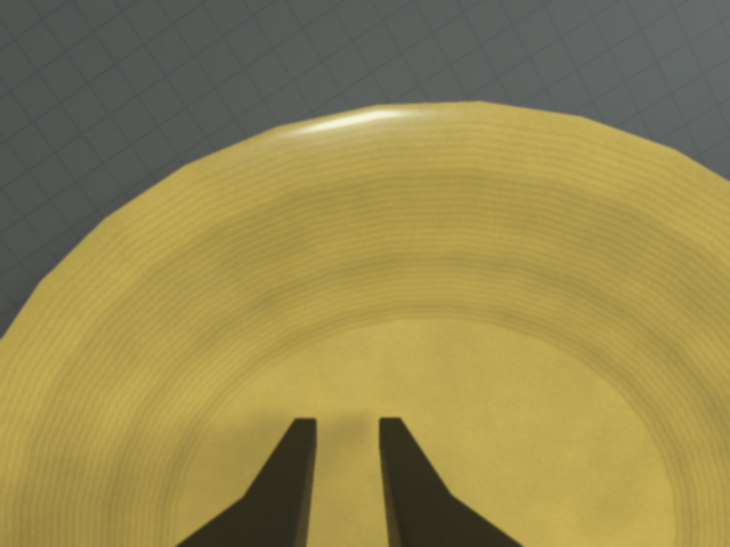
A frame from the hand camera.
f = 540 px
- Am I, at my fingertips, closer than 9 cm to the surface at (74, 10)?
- no
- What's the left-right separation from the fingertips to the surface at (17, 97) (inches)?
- 3.2 in left
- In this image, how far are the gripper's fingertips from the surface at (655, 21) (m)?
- 0.127 m
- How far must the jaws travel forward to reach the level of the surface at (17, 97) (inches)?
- 0.5 in
